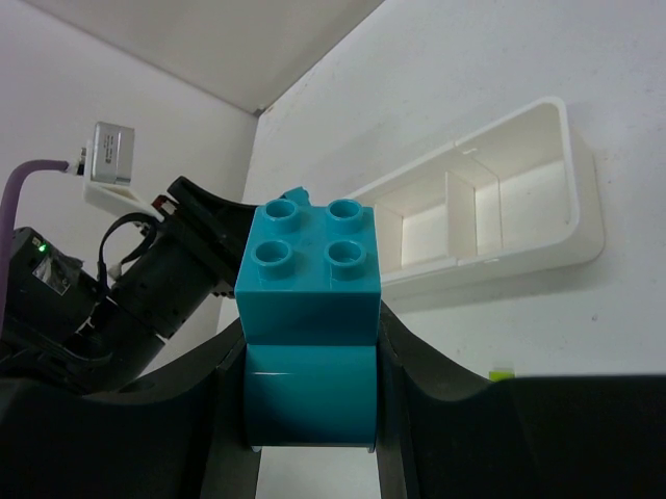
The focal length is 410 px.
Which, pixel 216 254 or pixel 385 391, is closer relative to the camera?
pixel 385 391

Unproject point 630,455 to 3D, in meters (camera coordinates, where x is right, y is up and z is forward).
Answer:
(0.021, -0.015, 0.030)

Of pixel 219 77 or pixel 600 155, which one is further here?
pixel 219 77

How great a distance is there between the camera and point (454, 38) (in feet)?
1.418

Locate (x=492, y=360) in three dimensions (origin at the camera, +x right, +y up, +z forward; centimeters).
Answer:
(11.7, -8.0, 30.4)

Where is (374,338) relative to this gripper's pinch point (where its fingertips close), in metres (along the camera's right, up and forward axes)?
(0.015, -0.002, -0.048)

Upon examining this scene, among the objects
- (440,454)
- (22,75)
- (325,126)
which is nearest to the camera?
(440,454)

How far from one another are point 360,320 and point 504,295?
24.7cm

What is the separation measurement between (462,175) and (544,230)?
0.257 feet

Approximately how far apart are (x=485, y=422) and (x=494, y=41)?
428 millimetres

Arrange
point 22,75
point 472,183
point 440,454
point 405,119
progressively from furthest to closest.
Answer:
1. point 22,75
2. point 405,119
3. point 472,183
4. point 440,454

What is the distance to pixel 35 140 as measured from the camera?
69.4 centimetres

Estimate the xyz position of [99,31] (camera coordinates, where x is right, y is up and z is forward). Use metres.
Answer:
(-0.440, 0.413, 0.758)

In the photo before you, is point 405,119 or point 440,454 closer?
point 440,454

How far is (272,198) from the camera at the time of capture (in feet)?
2.348

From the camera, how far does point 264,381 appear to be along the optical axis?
97 mm

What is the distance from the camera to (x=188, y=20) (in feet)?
2.285

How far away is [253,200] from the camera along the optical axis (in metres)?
0.789

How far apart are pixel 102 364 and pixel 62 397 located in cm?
25.9

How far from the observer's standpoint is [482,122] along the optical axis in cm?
37.1

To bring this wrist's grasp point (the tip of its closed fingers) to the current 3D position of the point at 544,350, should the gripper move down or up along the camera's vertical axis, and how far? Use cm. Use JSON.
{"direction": "down", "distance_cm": 4.7}

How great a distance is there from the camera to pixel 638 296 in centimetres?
23.9

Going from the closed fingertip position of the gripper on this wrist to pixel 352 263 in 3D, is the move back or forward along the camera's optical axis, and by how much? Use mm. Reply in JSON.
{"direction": "back", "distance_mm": 58}

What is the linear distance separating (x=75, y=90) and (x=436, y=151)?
727 millimetres

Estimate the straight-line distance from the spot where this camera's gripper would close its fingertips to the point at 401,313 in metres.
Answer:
0.257

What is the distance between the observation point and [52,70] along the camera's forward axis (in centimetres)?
72.2
